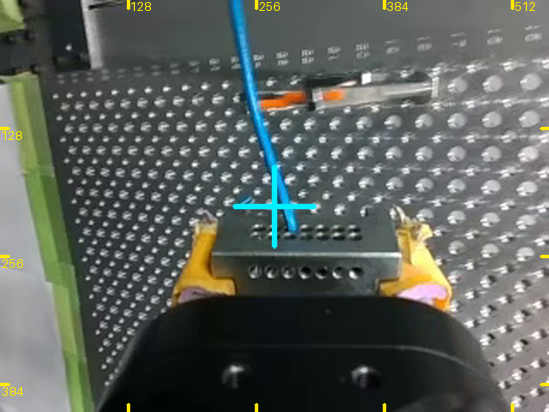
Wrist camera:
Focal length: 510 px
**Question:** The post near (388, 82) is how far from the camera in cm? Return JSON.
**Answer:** {"result_cm": 32.4}

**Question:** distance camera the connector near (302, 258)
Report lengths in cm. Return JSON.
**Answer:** {"result_cm": 11.9}

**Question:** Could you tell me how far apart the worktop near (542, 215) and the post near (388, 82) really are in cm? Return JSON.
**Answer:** {"result_cm": 12.2}

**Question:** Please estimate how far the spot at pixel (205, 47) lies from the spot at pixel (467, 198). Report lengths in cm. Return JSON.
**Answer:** {"result_cm": 22.2}

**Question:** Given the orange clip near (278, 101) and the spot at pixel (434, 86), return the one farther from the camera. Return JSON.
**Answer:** {"result": "orange clip near (278, 101)"}

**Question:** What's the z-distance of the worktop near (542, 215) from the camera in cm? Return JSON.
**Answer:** {"result_cm": 29.2}

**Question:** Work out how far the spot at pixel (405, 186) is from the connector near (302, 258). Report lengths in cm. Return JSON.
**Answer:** {"result_cm": 23.0}

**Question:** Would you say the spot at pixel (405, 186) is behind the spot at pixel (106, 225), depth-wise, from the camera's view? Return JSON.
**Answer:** {"result": false}

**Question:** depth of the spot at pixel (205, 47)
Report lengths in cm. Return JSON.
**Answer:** {"result_cm": 39.4}

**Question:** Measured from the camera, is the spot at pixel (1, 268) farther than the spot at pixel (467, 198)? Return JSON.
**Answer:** {"result": true}

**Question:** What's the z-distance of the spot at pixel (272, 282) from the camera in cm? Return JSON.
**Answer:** {"result_cm": 12.3}

